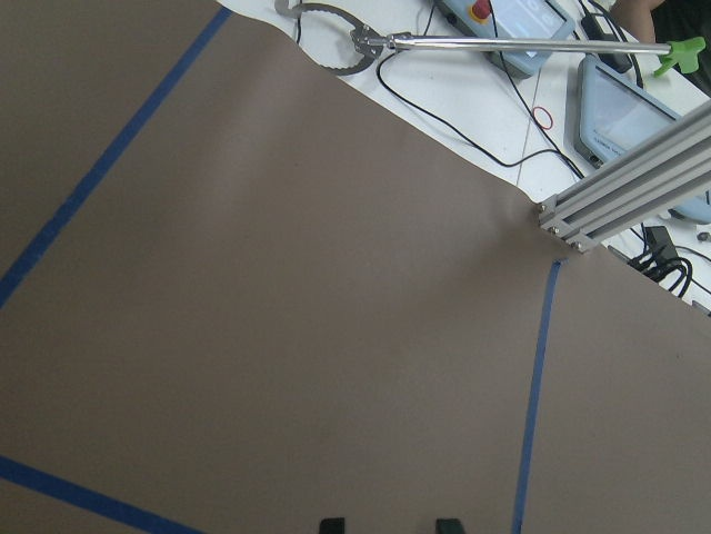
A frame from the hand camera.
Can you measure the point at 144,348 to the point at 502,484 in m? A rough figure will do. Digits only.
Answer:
0.28
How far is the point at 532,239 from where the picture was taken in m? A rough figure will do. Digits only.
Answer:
0.51
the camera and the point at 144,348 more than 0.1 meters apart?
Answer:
yes
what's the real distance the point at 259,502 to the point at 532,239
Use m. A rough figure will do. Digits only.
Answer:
0.35
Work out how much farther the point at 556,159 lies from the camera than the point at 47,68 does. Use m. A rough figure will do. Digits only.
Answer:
0.34
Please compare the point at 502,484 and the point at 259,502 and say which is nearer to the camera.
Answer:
point at 259,502
